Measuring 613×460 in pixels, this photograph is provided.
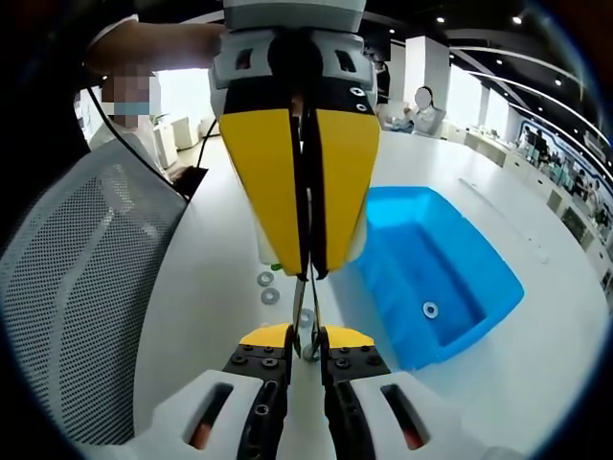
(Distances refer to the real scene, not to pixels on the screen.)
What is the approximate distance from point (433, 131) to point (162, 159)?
3670 mm

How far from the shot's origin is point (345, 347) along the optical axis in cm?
7.8

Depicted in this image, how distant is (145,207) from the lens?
0.658ft

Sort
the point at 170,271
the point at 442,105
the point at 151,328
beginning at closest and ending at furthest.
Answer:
1. the point at 151,328
2. the point at 170,271
3. the point at 442,105

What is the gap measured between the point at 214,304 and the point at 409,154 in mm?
558

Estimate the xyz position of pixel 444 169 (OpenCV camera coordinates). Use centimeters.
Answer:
(35.2, -16.9, 42.1)

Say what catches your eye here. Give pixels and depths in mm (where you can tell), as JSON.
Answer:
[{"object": "metal tweezers", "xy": [299, 297]}, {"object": "washers", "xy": [265, 278], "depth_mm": 175}]

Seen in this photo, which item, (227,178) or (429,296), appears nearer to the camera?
(429,296)

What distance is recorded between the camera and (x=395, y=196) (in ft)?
0.66

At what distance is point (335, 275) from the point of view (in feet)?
0.59

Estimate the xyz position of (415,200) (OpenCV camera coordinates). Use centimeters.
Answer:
(12.2, -3.8, 20.8)

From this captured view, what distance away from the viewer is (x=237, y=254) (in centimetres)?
19.8

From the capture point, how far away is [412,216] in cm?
22.0

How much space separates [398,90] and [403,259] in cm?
432.5

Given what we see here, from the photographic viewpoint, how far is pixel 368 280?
0.16m

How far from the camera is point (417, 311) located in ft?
0.31

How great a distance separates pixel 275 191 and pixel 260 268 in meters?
0.14

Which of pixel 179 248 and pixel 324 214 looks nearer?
pixel 324 214
